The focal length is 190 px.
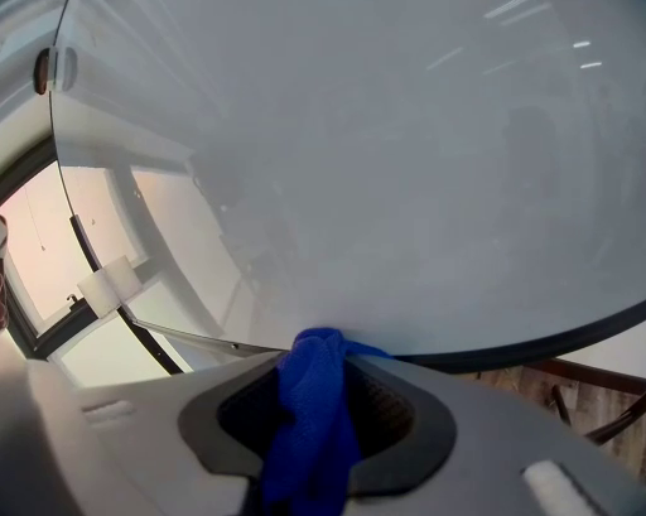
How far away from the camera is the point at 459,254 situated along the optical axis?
0.220 ft

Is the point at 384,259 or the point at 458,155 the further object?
the point at 384,259

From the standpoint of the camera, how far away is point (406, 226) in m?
0.070

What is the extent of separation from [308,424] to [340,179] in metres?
0.105

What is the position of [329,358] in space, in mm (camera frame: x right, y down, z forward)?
(4, 54, 95)

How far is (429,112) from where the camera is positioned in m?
0.049

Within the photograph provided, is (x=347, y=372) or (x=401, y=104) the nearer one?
(x=401, y=104)

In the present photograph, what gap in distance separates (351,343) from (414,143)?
113mm

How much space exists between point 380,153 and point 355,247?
0.127ft

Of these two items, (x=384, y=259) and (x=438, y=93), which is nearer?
(x=438, y=93)

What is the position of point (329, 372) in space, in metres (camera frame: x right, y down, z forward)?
(0.004, 0.058, 0.088)

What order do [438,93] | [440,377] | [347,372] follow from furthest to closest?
[347,372], [440,377], [438,93]

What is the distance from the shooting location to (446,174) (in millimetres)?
57

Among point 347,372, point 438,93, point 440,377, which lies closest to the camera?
point 438,93

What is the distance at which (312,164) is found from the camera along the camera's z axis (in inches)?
2.75

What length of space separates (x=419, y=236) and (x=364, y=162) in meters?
0.035

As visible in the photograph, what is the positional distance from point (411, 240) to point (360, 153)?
39mm

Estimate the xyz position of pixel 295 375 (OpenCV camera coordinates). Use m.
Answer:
(-0.013, 0.058, 0.085)

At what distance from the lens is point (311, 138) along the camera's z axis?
0.215ft

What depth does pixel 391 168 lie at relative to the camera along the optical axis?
0.062 meters

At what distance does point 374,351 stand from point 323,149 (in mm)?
117

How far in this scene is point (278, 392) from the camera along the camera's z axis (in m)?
0.083

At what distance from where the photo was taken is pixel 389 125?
0.182 ft
